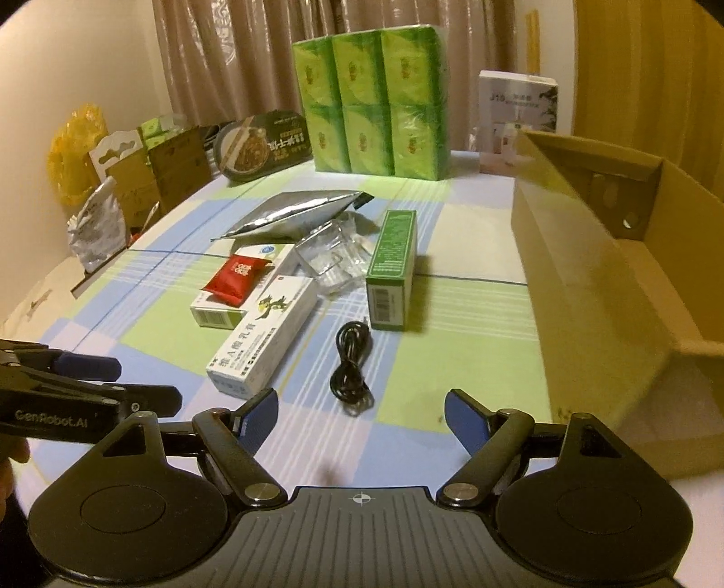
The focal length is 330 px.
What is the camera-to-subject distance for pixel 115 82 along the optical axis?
114.1 centimetres

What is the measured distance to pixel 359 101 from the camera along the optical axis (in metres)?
0.476

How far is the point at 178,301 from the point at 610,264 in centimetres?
39.7

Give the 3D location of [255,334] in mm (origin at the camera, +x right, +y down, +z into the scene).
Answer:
(-82, 16, 258)

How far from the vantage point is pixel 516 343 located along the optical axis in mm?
256

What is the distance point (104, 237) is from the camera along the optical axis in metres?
0.949

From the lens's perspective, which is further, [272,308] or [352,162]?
[352,162]

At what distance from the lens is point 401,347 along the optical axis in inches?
10.60

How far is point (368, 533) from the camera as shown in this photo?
0.047 metres

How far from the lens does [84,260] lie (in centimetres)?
90.1

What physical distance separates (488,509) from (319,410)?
0.186 m

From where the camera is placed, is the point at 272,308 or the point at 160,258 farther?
the point at 160,258

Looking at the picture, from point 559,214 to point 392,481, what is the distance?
0.207m

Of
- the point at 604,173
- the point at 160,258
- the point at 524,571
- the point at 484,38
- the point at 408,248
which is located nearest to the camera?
the point at 524,571

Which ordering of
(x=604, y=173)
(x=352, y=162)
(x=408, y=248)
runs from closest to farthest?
(x=408, y=248) → (x=604, y=173) → (x=352, y=162)

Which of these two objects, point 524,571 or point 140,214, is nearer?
point 524,571

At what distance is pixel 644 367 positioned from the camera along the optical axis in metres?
0.094

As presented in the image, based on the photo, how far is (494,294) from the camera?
0.304 metres

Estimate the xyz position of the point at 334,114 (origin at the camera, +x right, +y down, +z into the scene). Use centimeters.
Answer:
(-4.5, -34.1, 51.2)

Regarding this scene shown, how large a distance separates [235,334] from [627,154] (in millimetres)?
467

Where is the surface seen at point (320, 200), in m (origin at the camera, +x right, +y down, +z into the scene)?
(-0.045, -0.129, 0.372)

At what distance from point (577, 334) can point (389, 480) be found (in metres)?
0.141

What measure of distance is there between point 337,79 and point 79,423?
0.569 metres
